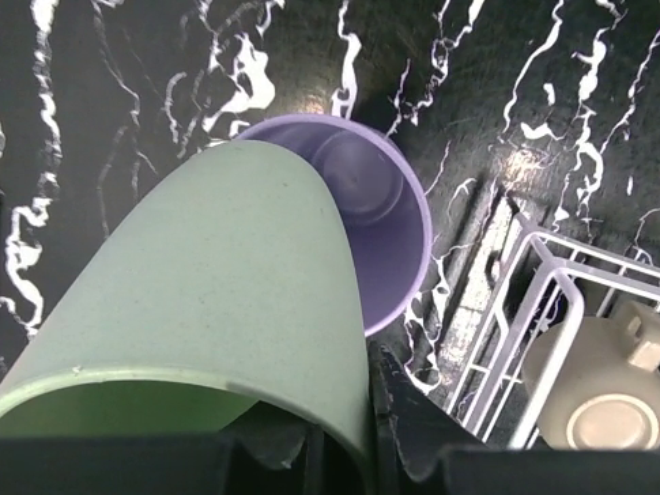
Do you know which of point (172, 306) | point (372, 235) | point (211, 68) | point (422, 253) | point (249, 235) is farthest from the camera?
point (211, 68)

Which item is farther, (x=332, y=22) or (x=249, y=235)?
(x=332, y=22)

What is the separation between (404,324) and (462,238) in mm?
66

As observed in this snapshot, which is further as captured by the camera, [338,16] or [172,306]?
[338,16]

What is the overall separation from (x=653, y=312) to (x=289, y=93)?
221 millimetres

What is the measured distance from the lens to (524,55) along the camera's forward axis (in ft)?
0.914

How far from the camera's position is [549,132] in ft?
0.942

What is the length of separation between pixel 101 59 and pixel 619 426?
337 mm

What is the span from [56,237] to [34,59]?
110 mm

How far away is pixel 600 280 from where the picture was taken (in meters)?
0.201

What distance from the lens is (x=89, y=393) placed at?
125 mm

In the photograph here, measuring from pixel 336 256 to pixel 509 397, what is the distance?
0.842 ft

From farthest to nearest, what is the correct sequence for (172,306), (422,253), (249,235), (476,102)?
(476,102)
(422,253)
(249,235)
(172,306)

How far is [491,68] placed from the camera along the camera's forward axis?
0.283 metres

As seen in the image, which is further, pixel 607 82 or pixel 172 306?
pixel 607 82

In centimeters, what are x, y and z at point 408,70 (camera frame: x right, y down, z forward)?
(4.3, -9.6, 29.2)

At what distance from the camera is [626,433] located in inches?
8.87

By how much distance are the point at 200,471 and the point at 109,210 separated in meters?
0.339

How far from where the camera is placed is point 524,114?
0.287 m

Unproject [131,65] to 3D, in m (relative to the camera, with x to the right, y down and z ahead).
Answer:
(-0.114, -0.105, 0.319)

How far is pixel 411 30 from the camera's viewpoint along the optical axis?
0.937 ft

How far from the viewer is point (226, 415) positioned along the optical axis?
14.6 centimetres

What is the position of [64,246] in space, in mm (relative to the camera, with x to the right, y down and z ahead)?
(-176, 0, 363)
